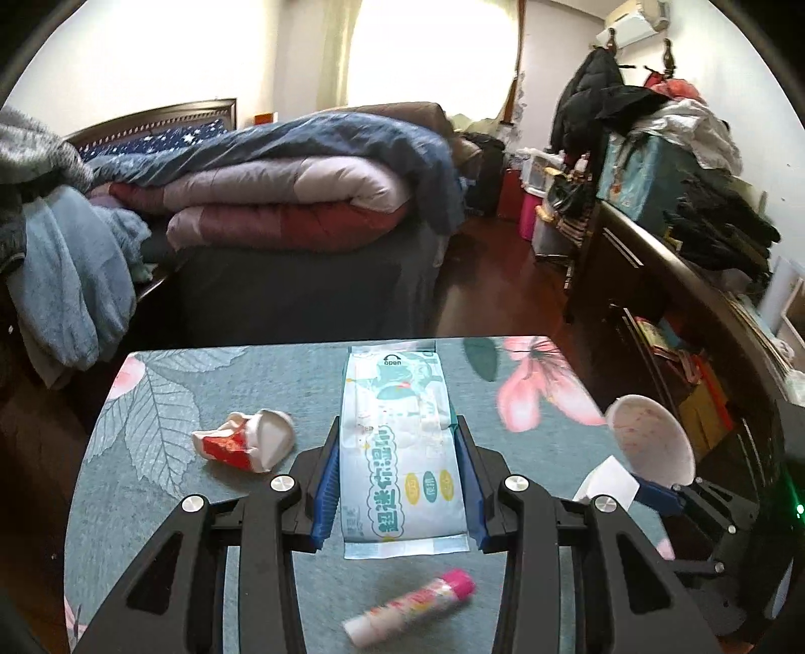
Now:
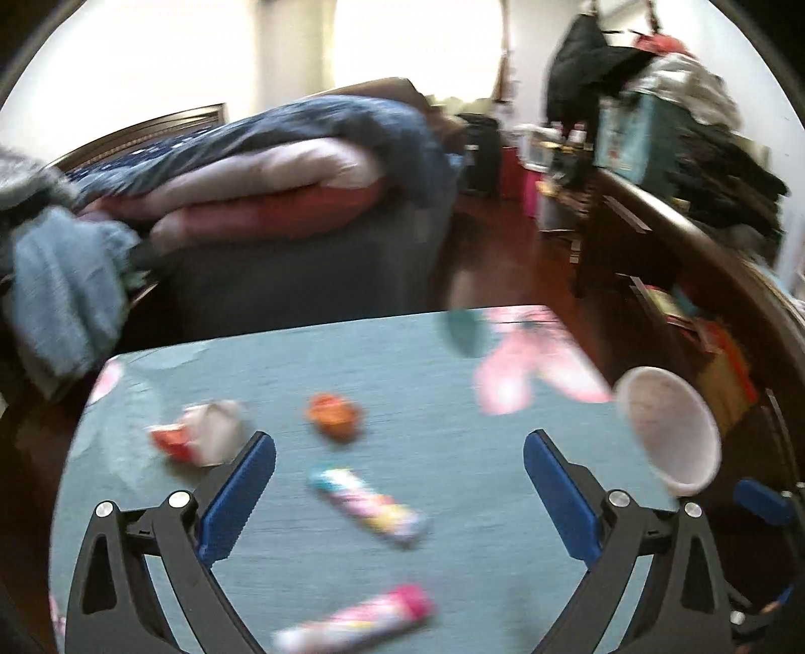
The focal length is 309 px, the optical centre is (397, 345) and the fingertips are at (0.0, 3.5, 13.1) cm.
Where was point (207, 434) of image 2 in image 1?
[263, 442]
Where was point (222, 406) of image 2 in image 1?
[278, 416]
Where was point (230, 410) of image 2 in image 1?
[284, 421]
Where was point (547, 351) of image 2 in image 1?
[553, 378]
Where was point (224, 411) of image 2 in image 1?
[282, 420]
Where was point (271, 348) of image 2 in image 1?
[311, 361]
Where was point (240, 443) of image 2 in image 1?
[290, 451]
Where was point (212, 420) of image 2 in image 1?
[267, 429]
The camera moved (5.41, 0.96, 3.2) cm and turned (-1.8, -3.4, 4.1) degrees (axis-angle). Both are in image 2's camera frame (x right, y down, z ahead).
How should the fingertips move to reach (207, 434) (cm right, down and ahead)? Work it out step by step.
In image 1: (263, 442)
Lens distortion: too large to triangulate
Depth ≈ 18.7 cm
Right of the camera ≈ -13.8 cm
Down from the camera ≈ 6.4 cm
Offset = (right, down, depth) − fingertips = (-13.8, 6.4, 18.7) − (0.0, 3.5, 13.1) = (-13.8, 2.9, 5.6) cm
Would the fingertips close on that exact spot? no
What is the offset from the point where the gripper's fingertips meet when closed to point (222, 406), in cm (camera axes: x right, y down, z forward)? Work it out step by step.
In image 1: (278, 416)
Lens distortion: too large to triangulate
Depth ≈ 20.4 cm
Right of the camera ≈ -13.3 cm
Down from the camera ≈ 4.6 cm
Offset = (right, down, depth) − fingertips = (-13.3, 4.6, 20.4) − (0.0, 3.5, 13.1) = (-13.3, 1.1, 7.3) cm
Would the fingertips close on that exact spot? no
